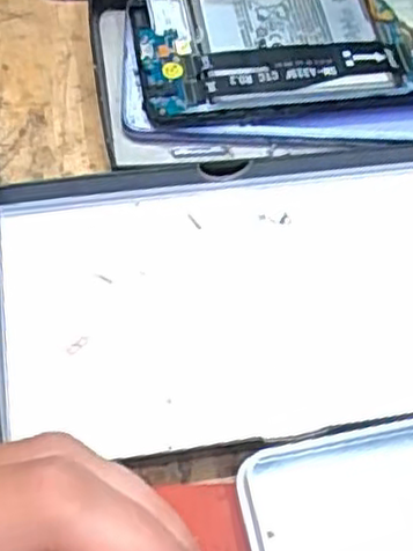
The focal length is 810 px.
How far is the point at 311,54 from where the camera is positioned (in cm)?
31.7

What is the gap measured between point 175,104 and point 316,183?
0.063 m

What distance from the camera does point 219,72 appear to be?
1.028ft

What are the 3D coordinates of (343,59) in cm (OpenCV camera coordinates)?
(5.5, -8.7, 31.8)

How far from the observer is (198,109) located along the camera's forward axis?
1.008 feet

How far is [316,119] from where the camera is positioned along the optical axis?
1.036ft

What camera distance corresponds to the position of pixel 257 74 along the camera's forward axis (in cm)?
31.3

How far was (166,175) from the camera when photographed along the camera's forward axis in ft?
0.976

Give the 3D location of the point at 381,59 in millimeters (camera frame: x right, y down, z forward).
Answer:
(71, -88, 321)

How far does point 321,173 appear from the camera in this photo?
311 millimetres

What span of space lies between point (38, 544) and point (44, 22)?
0.239 m

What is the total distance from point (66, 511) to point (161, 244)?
0.141 meters

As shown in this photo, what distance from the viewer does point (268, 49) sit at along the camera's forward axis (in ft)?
1.042

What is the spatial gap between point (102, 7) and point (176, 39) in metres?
0.044

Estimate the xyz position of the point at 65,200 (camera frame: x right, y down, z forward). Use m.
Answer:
(-0.052, -0.027, 0.295)

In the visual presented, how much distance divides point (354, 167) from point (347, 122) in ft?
0.062

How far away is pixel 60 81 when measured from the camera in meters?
0.328
